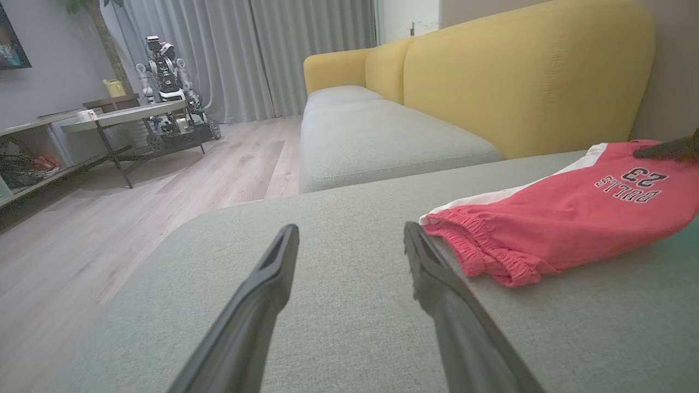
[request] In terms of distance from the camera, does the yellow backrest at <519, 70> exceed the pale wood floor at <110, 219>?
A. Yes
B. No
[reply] B
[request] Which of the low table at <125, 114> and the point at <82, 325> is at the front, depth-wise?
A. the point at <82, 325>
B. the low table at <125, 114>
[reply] A
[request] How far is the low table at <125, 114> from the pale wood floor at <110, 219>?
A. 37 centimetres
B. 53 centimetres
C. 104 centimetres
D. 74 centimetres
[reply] D
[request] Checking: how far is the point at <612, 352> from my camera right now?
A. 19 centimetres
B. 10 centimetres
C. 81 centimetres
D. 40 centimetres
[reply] A
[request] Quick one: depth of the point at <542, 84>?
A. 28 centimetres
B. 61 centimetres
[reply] B
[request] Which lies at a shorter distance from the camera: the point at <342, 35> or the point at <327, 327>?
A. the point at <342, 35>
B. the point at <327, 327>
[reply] B
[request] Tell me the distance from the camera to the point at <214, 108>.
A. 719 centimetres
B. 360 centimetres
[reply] B
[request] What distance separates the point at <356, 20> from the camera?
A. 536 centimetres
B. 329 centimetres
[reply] B
